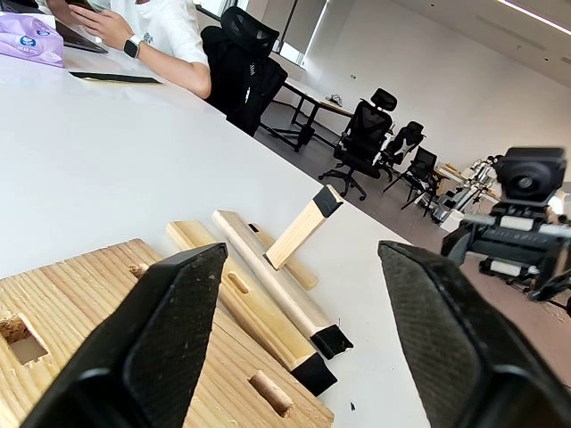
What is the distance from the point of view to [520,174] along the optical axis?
0.209 metres

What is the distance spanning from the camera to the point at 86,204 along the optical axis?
11.87 inches

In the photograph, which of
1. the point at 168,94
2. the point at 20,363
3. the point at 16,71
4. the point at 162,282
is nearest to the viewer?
the point at 162,282

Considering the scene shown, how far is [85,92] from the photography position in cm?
51.5

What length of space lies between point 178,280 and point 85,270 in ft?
0.653

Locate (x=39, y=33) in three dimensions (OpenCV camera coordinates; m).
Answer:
(-0.487, -0.379, 0.502)

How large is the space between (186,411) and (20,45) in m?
0.753

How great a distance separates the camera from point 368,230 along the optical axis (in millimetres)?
601

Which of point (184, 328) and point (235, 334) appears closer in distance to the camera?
point (184, 328)

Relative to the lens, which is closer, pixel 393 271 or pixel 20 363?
pixel 393 271

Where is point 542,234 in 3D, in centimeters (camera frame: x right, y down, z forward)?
(19.4, 0.3, 21.0)

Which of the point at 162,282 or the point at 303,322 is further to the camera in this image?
the point at 303,322

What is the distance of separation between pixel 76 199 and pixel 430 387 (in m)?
0.369

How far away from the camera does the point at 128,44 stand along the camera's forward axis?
2.496ft

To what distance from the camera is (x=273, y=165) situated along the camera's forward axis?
674 millimetres

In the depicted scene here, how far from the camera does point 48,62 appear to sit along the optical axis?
0.531 m

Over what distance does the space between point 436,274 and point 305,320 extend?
0.232 m

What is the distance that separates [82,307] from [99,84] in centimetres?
59.8

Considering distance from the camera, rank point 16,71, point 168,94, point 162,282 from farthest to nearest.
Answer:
point 168,94, point 16,71, point 162,282

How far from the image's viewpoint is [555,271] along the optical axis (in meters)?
0.205

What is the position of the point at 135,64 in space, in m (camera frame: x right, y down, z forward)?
(-0.481, -0.505, 0.818)

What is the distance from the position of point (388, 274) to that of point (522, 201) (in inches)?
8.12

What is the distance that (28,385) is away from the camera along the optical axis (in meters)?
0.144
